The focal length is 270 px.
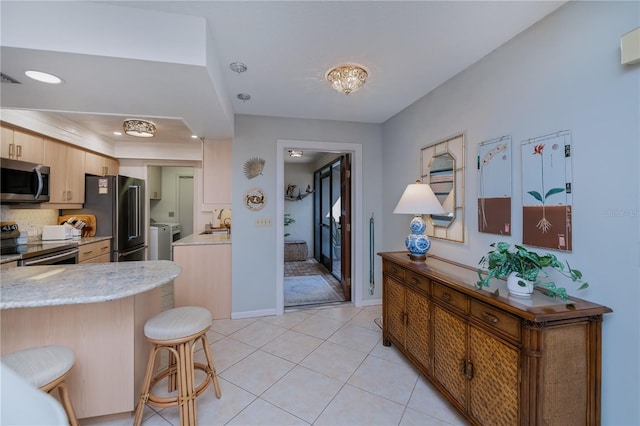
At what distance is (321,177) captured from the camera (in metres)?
6.34

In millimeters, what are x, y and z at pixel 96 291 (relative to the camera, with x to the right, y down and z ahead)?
(-1143, 402, 1369)

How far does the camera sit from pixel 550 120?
61.5 inches

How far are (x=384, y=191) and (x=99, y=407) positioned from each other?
3337mm

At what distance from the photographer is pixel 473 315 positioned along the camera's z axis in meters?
1.56

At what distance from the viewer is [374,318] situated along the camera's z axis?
329 cm

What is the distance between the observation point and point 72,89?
188cm

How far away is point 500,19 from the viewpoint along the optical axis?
1.62 meters

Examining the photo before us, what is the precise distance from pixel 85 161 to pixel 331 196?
401 cm

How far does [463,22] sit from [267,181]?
7.92 feet

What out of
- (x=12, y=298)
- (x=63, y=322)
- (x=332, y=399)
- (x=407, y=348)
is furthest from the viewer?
(x=407, y=348)

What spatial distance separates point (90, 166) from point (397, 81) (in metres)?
4.40

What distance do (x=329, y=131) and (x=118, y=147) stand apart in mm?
3695

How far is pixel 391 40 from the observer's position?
1830mm

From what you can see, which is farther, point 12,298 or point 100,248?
point 100,248

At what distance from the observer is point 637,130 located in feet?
3.92

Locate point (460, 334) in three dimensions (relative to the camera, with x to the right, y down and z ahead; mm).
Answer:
(874, 756, 1666)

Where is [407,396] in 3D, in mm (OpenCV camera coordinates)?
(628, 1316, 1920)

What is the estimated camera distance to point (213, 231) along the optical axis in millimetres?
4609

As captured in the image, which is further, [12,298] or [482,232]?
[482,232]

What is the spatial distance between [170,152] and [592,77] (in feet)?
17.1

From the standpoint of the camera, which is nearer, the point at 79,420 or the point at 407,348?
the point at 79,420

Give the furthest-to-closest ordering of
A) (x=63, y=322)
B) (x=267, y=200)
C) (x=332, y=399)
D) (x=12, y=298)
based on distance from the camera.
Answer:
(x=267, y=200) > (x=332, y=399) > (x=63, y=322) > (x=12, y=298)
